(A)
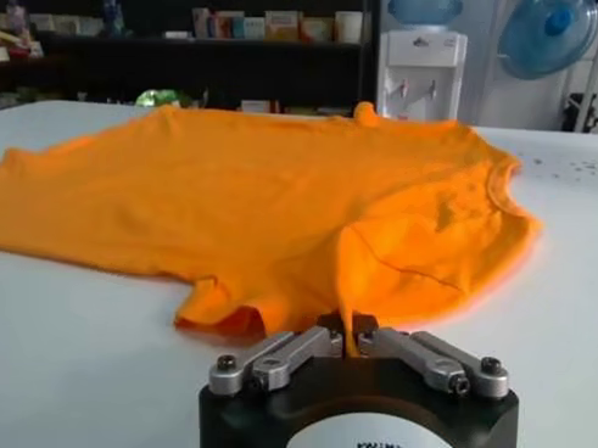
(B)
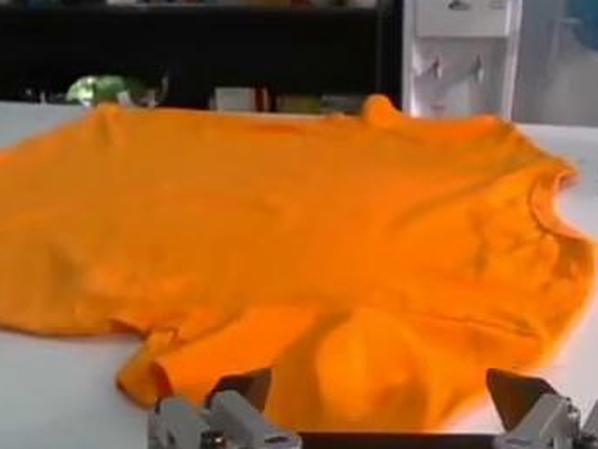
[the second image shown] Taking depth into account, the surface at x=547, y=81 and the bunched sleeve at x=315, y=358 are 1749 millimeters apart.
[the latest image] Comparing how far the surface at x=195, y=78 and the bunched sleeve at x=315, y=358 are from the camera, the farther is the surface at x=195, y=78.
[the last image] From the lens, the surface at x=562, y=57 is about 1720 millimeters away.
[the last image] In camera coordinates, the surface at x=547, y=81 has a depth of 1739 millimeters.
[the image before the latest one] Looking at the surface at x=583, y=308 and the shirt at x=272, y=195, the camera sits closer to the surface at x=583, y=308.
